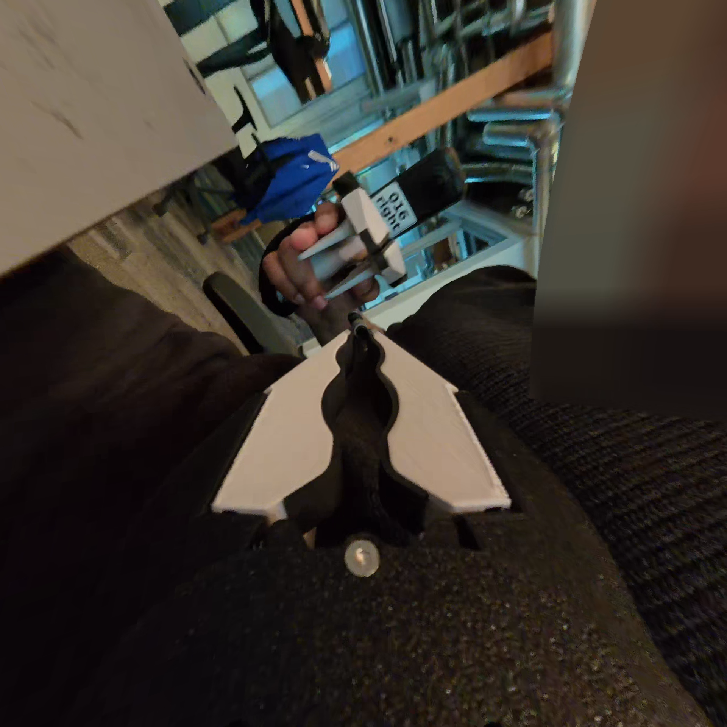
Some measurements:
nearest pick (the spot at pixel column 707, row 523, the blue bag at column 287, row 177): The spot at pixel column 707, row 523
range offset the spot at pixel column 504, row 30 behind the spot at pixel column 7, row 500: 250.8 centimeters
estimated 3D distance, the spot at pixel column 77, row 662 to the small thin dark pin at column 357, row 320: 13.4 centimeters
